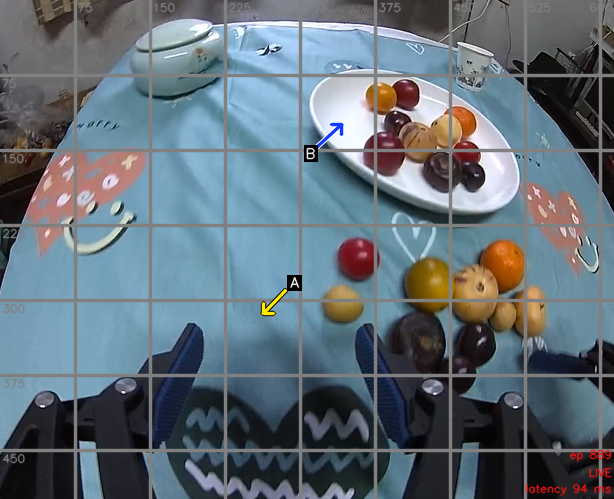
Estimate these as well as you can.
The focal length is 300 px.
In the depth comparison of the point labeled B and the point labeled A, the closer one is the point labeled A.
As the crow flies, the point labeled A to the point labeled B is 22cm.
